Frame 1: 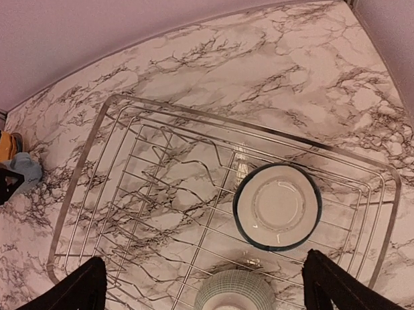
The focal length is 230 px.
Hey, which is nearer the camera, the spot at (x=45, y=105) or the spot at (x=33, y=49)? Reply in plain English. Closer: the spot at (x=33, y=49)
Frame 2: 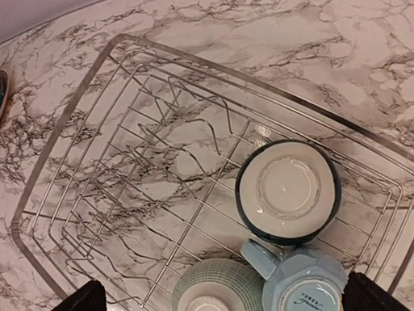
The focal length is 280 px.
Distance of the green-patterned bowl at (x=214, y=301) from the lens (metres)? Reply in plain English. Somewhere near 0.236 metres.
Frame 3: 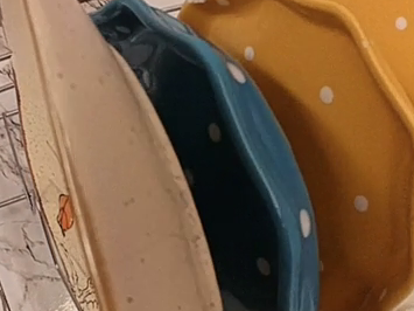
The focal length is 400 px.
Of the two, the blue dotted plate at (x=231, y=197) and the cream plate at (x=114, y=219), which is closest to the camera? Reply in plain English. The cream plate.
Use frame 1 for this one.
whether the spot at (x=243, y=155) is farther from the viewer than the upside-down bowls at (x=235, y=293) yes
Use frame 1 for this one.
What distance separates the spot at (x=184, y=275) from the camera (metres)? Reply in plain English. Somewhere near 0.324 metres.
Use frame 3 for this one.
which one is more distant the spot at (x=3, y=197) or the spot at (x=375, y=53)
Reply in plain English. It would be the spot at (x=3, y=197).
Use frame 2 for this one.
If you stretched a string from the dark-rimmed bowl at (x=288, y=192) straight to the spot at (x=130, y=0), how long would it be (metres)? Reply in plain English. It comes to 0.499 metres.
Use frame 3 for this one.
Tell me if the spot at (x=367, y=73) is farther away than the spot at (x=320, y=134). no
